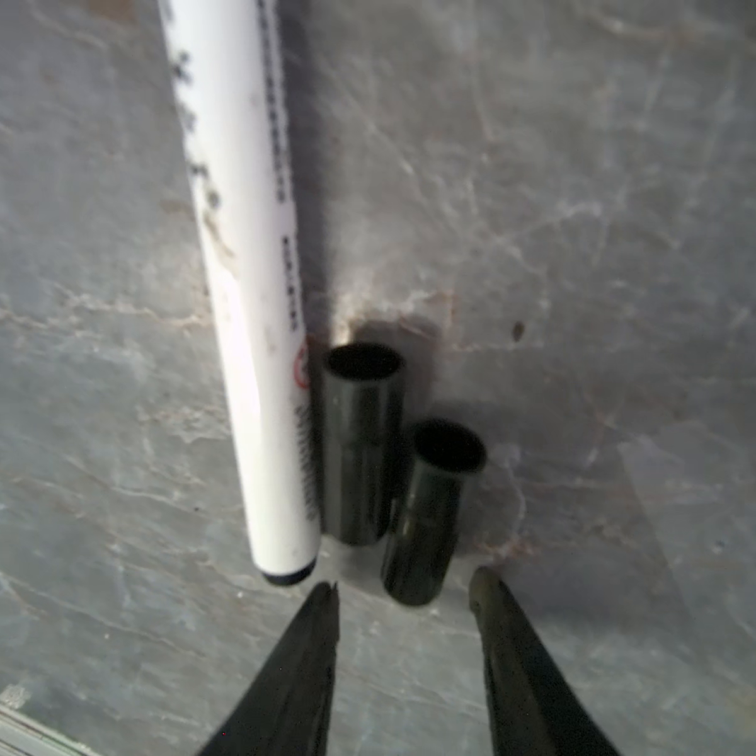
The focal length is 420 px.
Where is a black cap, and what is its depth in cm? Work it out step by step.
Pixel: (446, 447)
Edge pixels: (414, 605), (453, 422)
Span in pixels = sqrt((453 - 414)**2 + (605 - 422)**2) = 187 px
Physical span ~ 3.5 cm
Distance = focal length * physical span / span in pixels = 420 * 3.5 / 187 = 7.9 cm
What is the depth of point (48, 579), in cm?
12.8
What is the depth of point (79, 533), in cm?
11.5
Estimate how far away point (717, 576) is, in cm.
8.2
